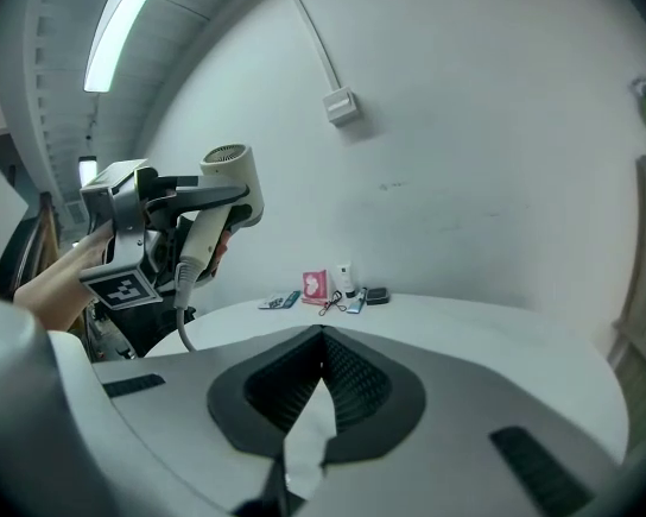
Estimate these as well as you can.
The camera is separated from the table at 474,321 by 0.306 metres.
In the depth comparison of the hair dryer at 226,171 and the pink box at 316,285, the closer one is the hair dryer.
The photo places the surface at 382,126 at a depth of 0.399 metres.
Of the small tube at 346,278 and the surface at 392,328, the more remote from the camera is the small tube at 346,278.
